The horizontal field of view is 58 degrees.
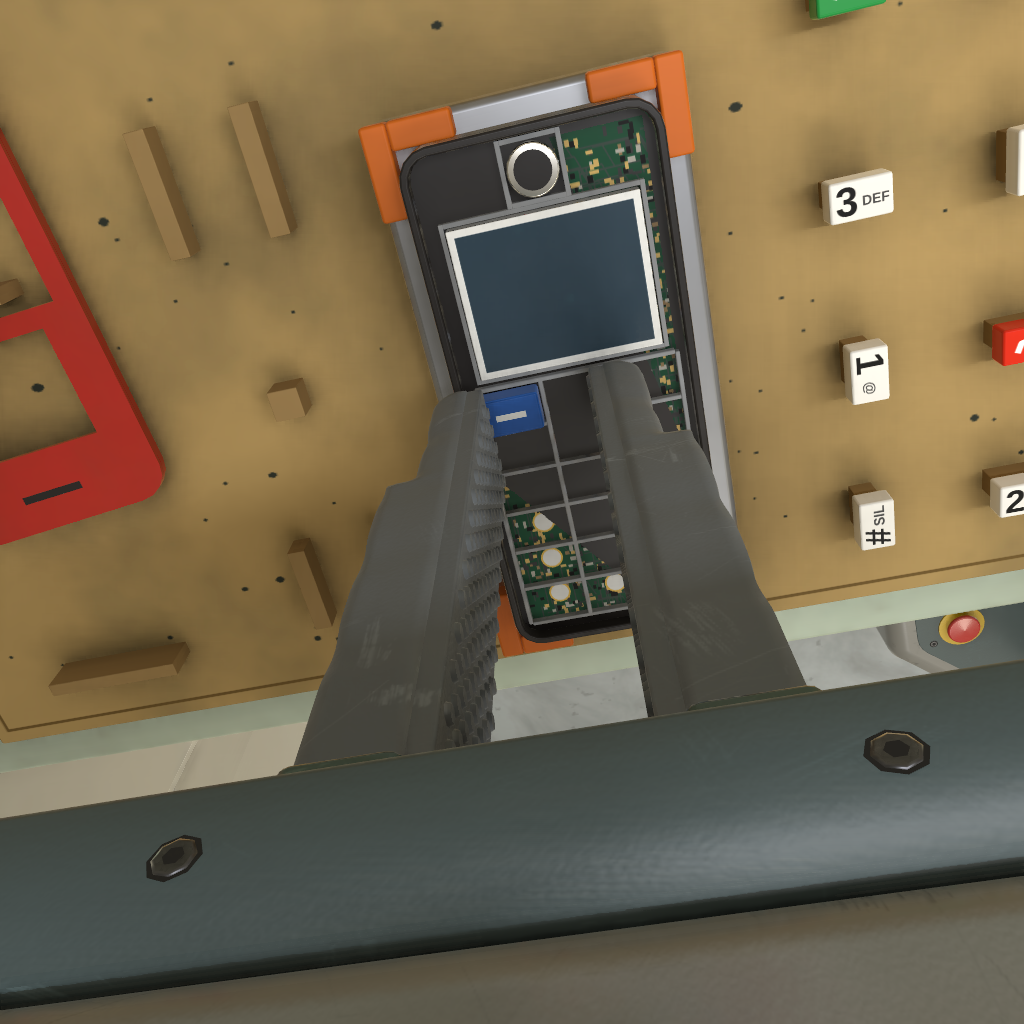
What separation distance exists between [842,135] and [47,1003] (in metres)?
0.219

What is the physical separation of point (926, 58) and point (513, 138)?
3.78 inches

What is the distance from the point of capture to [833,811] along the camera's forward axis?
0.216ft

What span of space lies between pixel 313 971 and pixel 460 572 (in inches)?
2.91

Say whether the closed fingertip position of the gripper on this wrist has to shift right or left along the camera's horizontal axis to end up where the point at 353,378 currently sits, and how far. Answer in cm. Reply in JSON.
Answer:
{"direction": "left", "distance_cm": 4.9}

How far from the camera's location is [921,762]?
68 millimetres

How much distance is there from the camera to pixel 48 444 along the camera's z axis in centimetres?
25.0

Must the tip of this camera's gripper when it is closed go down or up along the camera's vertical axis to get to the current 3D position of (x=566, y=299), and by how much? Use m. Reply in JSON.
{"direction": "up", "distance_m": 0.027}

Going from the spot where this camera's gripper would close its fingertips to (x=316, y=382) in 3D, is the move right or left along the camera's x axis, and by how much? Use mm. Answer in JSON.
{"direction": "left", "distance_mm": 59}

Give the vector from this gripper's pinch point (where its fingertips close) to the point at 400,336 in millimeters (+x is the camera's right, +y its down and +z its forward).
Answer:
(-36, -26, 27)

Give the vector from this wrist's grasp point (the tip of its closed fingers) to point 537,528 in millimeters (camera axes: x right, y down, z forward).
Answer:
(-1, 23, 24)

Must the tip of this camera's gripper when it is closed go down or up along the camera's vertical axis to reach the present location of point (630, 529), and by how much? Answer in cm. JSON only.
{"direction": "down", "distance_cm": 2.2}

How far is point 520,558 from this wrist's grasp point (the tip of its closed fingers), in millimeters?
42

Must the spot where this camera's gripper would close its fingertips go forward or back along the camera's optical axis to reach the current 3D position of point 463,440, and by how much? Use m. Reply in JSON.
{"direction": "back", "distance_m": 0.030}

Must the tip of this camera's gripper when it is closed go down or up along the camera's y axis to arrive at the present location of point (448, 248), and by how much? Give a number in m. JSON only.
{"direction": "up", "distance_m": 0.038}

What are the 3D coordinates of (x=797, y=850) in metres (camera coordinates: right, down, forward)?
(0.020, 0.024, 0.064)

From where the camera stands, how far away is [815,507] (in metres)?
0.254

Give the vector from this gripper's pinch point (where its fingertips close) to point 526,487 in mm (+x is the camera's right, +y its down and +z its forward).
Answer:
(-4, 13, 19)

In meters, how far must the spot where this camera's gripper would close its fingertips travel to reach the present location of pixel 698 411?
0.036

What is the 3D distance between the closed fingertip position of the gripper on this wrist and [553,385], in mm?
13
